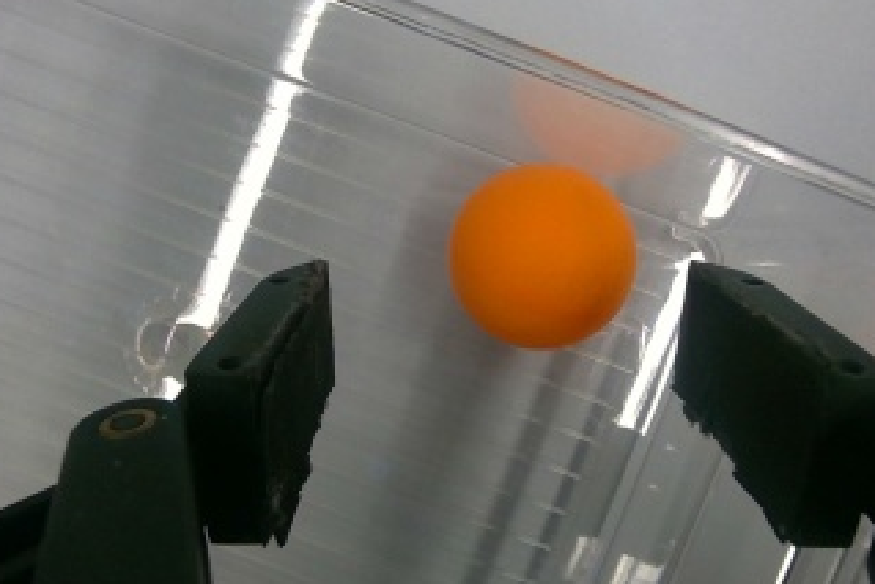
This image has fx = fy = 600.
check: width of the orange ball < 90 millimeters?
yes
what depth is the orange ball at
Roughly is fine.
The camera is 119 millimeters from the orange ball.
